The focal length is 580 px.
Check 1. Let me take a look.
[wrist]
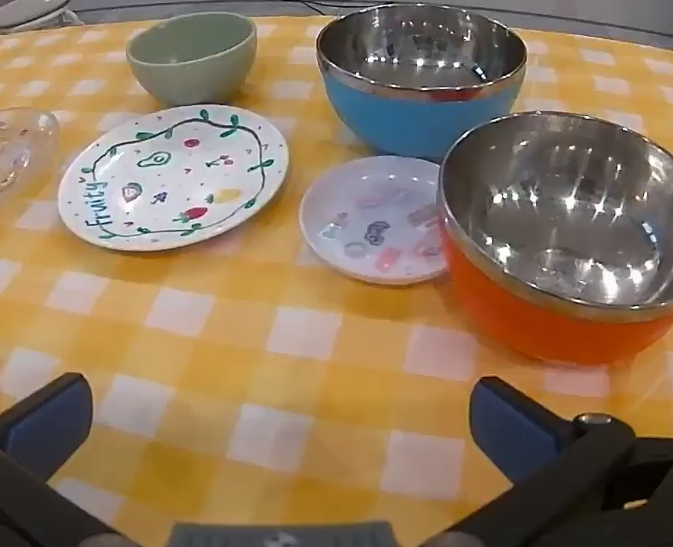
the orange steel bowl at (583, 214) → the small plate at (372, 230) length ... 4.4 inches
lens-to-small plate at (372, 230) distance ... 12.4 inches
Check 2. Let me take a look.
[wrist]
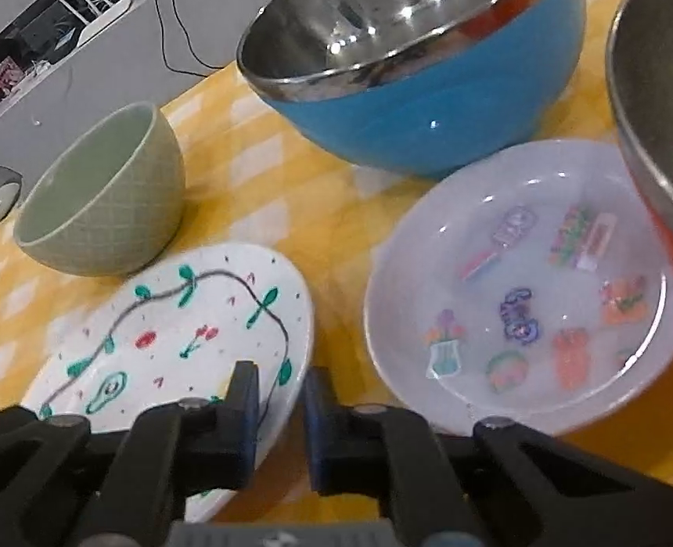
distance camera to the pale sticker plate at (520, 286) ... 6.4 inches
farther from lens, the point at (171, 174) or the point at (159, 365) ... The point at (171, 174)
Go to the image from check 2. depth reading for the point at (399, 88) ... 5.9 inches
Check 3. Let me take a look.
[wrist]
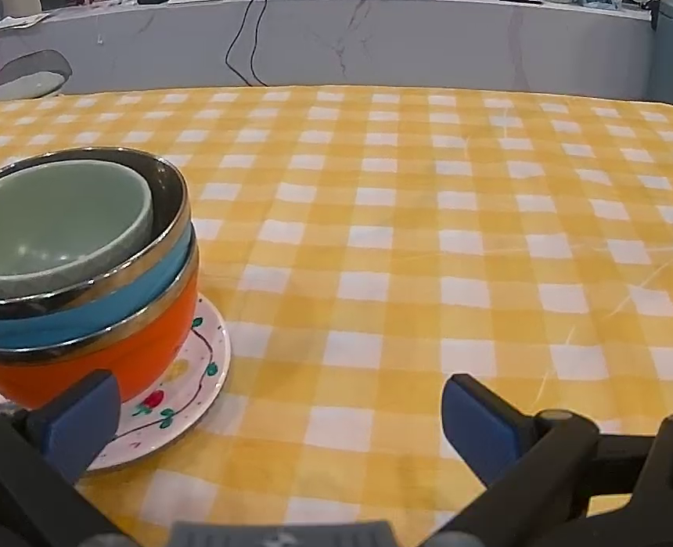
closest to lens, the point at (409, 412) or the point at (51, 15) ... The point at (409, 412)
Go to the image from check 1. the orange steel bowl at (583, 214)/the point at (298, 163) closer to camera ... The orange steel bowl at (583, 214)
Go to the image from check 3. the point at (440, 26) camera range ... 64.9 inches
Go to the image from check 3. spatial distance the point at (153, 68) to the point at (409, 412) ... 71.6 inches
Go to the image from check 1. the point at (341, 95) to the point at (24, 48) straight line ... 17.3 inches
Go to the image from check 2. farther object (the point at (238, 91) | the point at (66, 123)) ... The point at (66, 123)
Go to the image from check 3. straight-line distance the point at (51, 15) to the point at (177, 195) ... 81.4 inches
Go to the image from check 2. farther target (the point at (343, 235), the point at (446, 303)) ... The point at (343, 235)
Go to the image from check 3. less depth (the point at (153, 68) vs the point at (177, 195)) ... The point at (177, 195)
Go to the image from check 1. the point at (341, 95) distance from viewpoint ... 12.6 inches
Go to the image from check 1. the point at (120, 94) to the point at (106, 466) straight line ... 12.9 inches
